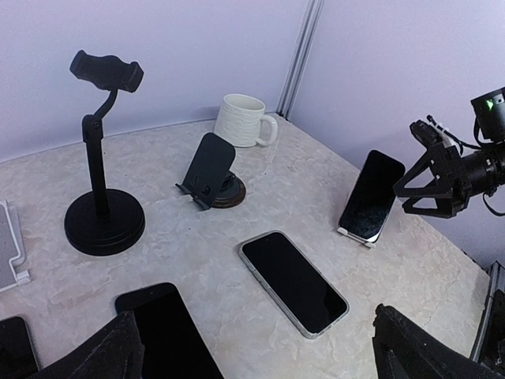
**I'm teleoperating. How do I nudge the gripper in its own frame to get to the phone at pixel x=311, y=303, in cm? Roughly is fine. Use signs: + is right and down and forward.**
+7, +17, +15

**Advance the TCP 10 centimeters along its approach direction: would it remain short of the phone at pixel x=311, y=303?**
Yes

